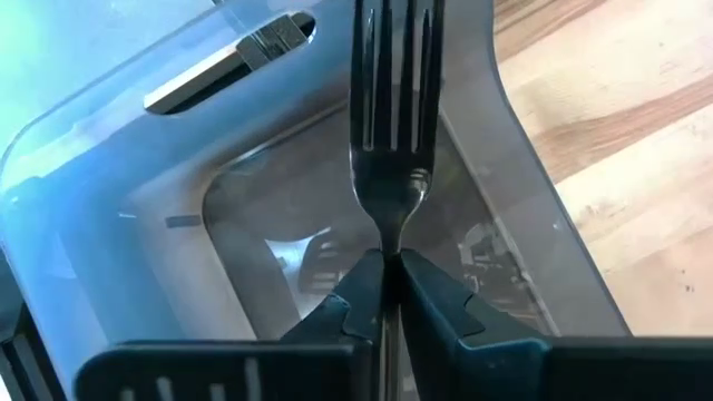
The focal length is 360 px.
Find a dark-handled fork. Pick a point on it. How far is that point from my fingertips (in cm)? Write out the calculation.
Where the fingertips would meet: at (392, 266), depth ≈ 11.0 cm
Dark-handled fork: at (392, 163), depth ≈ 10.6 cm
Forward = object depth − fingertip depth = 10.6 − 11.0 = -0.4 cm
Right of the fingertips ≈ 0.0 cm
Down from the fingertips ≈ -3.1 cm
Distance = √(forward² + right² + down²) = √((-0.4)² + 0.0² + (-3.1)²) = 3.1 cm
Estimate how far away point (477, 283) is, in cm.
16.0
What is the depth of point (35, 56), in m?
0.189
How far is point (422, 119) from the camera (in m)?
0.105
